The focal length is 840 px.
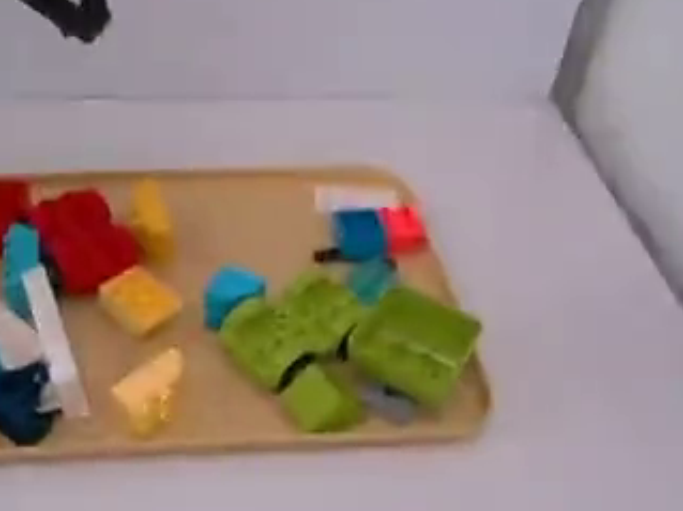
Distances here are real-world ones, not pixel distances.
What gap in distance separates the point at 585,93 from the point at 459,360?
16.76 inches

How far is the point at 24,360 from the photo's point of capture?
48.4 centimetres

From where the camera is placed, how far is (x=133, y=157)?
692mm

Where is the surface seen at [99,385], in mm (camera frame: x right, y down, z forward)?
(-148, 80, 500)

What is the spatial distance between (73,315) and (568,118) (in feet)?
1.756

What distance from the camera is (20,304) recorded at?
51.7 cm

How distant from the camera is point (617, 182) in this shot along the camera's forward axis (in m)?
0.777

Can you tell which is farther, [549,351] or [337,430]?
[549,351]

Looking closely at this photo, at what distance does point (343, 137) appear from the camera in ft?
2.468

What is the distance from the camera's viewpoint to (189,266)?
1.941 feet

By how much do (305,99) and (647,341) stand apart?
37.1 cm

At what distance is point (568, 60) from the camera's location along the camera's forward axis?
84.5 centimetres

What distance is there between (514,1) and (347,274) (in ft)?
1.087

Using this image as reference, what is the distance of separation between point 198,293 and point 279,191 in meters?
0.137

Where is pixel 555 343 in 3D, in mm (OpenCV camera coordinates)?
(142, 60, 589)

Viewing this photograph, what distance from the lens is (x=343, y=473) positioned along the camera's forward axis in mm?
483

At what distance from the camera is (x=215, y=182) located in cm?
67.1

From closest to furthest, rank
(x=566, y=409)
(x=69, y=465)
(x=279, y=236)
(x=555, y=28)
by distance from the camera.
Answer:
(x=69, y=465)
(x=566, y=409)
(x=279, y=236)
(x=555, y=28)

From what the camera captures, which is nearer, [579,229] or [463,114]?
[579,229]

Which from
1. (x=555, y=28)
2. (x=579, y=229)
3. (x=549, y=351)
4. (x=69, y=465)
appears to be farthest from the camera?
(x=555, y=28)

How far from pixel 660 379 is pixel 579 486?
116mm

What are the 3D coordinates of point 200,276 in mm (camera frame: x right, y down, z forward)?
(-100, 15, 585)

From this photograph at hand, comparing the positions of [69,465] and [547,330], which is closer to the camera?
[69,465]
